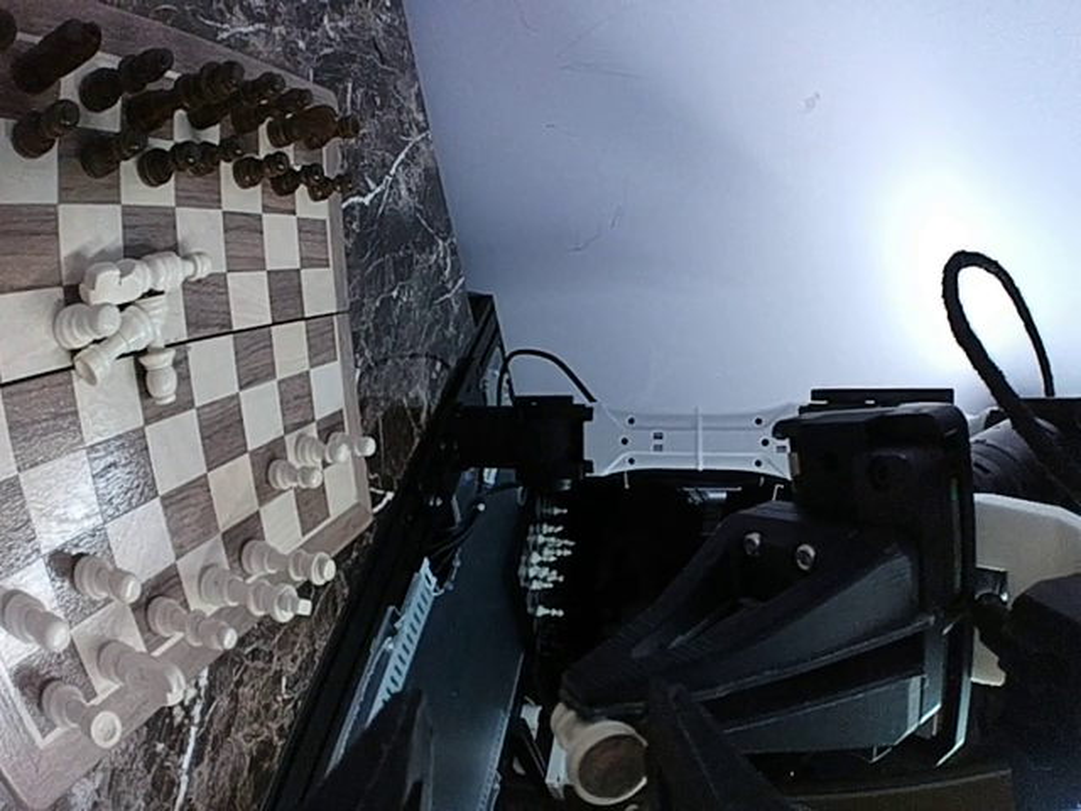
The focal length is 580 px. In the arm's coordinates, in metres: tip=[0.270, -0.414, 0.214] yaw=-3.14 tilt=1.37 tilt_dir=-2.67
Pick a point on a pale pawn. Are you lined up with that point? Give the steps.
Pale pawn: at (98, 578)
Going straight down, the gripper lands at: (19, 586)
Offset right in the picture ≈ 0.028 m
Offset up in the picture ≈ 0.000 m
Picture right, in the arm's axes = (cos(yaw), sin(yaw)) = (cos(-3.14), sin(-3.14)) = (-1.000, -0.002)
Picture up, in the arm's axes = (-sin(yaw), cos(yaw)) = (0.002, -1.000)
Move = offset right · picture right + offset up · picture up = 0.028 · (-1.000, -0.002) + 0.000 · (0.002, -1.000) = (-0.028, 0.000) m
Goal = tip + move = (0.270, -0.414) + (-0.028, 0.000) = (0.242, -0.414) m
Distance to move = √((-0.028)² + 0.000²) = 0.028 m
Lined up (within 0.02 m)? 0.028 ≥ 0.02, so no
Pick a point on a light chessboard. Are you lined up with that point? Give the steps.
Light chessboard: at (137, 482)
Going straight down, the gripper lands at: (19, 586)
Offset right in the picture ≈ 0.058 m
Offset up in the picture ≈ 0.032 m
Picture right, in the arm's axes = (cos(yaw), sin(yaw)) = (cos(-3.14), sin(-3.14)) = (-1.000, -0.002)
Picture up, in the arm's axes = (-sin(yaw), cos(yaw)) = (0.002, -1.000)
Move = offset right · picture right + offset up · picture up = 0.058 · (-1.000, -0.002) + 0.032 · (0.002, -1.000) = (-0.058, -0.032) m
Goal = tip + move = (0.270, -0.414) + (-0.058, -0.032) = (0.212, -0.446) m
Distance to move = √((-0.058)² + (-0.032)²) = 0.066 m
Lined up (within 0.02 m)? 0.066 ≥ 0.02, so no
